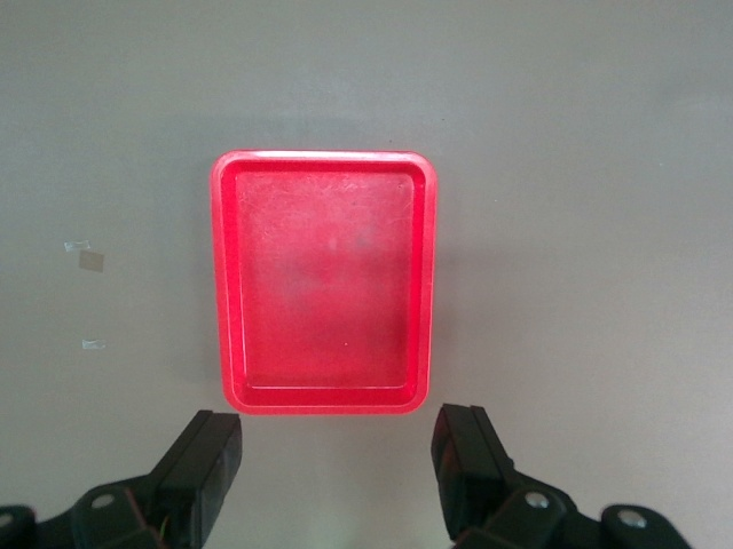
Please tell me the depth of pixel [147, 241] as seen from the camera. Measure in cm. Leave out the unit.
55.2
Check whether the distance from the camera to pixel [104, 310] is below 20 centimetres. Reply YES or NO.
NO
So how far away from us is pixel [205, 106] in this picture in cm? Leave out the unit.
52.1
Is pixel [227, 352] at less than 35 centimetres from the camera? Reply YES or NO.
NO
